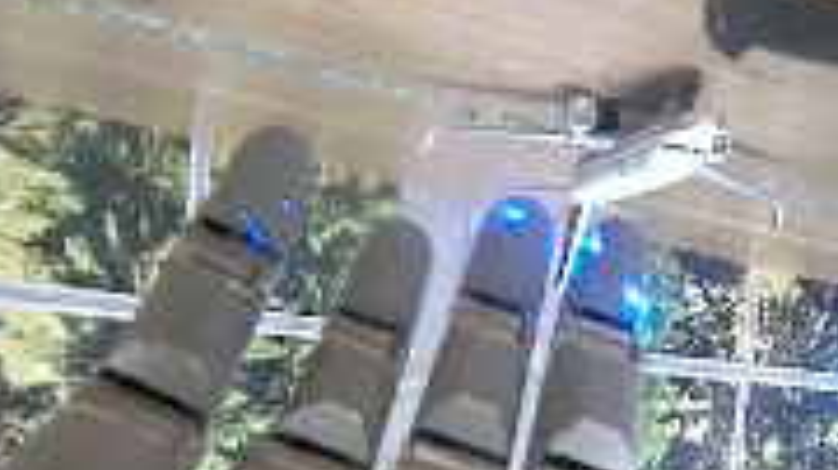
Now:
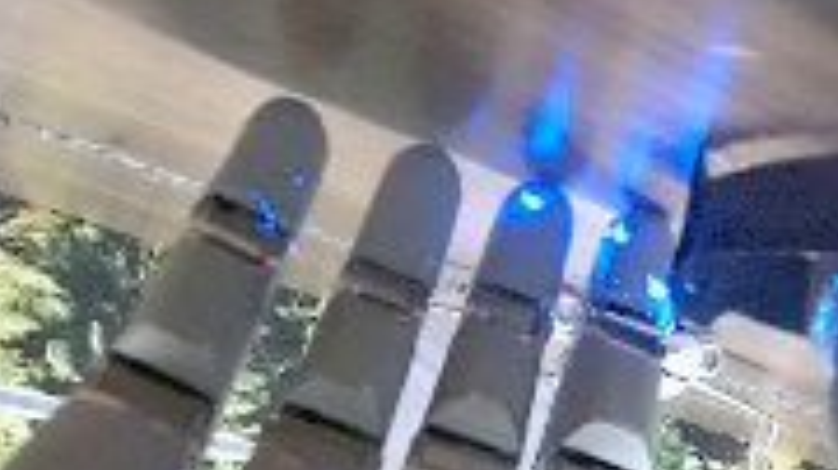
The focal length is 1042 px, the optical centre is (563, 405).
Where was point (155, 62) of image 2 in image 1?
out of view
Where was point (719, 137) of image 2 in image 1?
out of view
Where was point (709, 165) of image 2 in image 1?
out of view
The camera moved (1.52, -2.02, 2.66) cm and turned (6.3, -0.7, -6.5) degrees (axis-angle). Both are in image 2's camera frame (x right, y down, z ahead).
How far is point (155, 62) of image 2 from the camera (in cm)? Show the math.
Same point in image 1: out of view, so can't triangulate
Depth by eye ≈ 17.8 cm
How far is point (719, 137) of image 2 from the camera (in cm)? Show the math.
Same point in image 1: out of view, so can't triangulate
Depth by eye ≈ 12.9 cm
